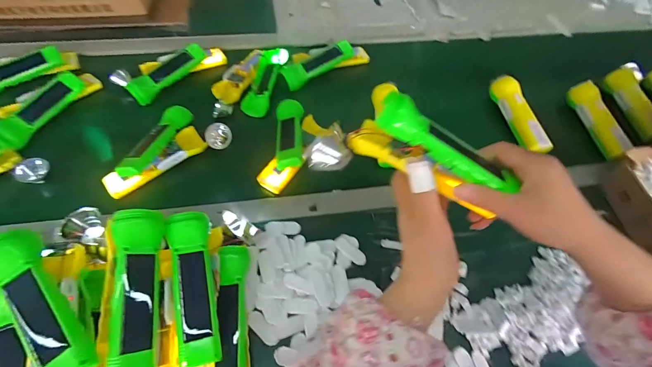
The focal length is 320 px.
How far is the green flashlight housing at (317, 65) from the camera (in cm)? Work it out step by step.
Edge pixels: (285, 80), (352, 46)
Physical size ≈ 15.8 cm
Apparent size = √((352 − 285)² + (80 − 46)²) = 75 px
Depth = focal length × physical size / apparent size = 320 × 15.8 / 75 = 67.4 cm
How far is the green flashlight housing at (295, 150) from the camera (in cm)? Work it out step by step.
Edge pixels: (290, 99), (289, 167)
Physical size ≈ 12.0 cm
Apparent size = √((290 − 289)² + (167 − 99)²) = 68 px
Depth = focal length × physical size / apparent size = 320 × 12.0 / 68 = 56.5 cm
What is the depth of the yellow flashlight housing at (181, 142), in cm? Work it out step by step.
Edge pixels: (107, 191), (200, 135)
Physical size ≈ 17.9 cm
Apparent size = √((200 − 107)² + (191 − 135)²) = 109 px
Depth = focal length × physical size / apparent size = 320 × 17.9 / 109 = 52.6 cm
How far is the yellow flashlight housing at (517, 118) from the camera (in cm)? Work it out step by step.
Edge pixels: (498, 76), (539, 152)
Physical size ≈ 16.7 cm
Apparent size = √((539 − 498)² + (152 − 76)²) = 86 px
Depth = focal length × physical size / apparent size = 320 × 16.7 / 86 = 62.1 cm
